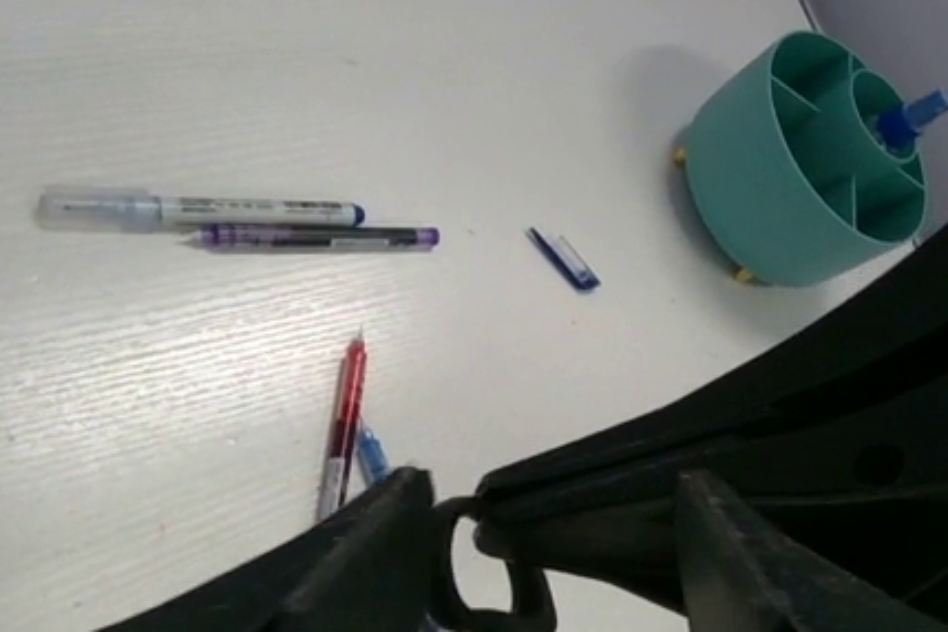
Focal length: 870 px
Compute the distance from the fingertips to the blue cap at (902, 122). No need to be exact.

About 44 cm.

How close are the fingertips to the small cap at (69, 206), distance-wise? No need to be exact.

About 29 cm.

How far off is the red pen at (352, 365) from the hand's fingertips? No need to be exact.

About 26 cm.

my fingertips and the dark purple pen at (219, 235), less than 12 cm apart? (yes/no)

No.

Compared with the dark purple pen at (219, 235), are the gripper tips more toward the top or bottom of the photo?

Bottom.

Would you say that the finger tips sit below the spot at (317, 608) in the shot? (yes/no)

No.

